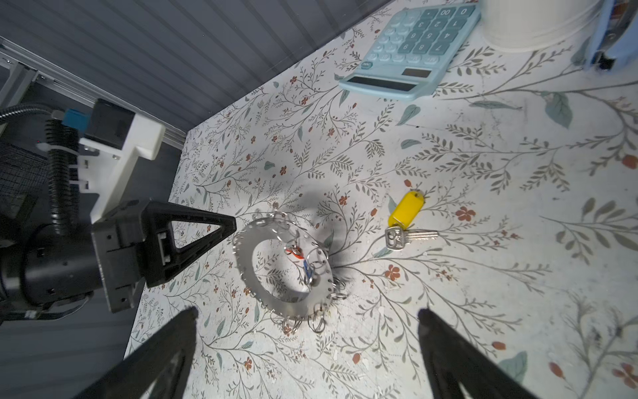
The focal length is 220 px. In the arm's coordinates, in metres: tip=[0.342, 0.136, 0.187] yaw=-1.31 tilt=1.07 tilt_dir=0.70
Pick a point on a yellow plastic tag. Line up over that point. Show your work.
Yellow plastic tag: at (405, 208)
Going straight down, the gripper lands at: (413, 314)
Offset right in the image ≈ 0.014 m, ignoring height (the point only appears left of the landing spot because of the viewpoint)
Offset up in the image ≈ 0.099 m
Image right, in the arm's axes = (cos(yaw), sin(yaw)) = (cos(-1.31), sin(-1.31)) = (0.258, -0.966)
Image up, in the arm's axes = (-sin(yaw), cos(yaw)) = (0.966, 0.258)
Move = offset right × image right + offset up × image up = 0.014 × (0.258, -0.966) + 0.099 × (0.966, 0.258) = (0.099, 0.012) m
Target = tip + move = (0.342, 0.136) + (0.099, 0.012) = (0.441, 0.148) m
Length of the move = √(0.099² + 0.012²) = 0.100 m
Lined up before moving (within 0.02 m)? 0.100 ≥ 0.02, so no
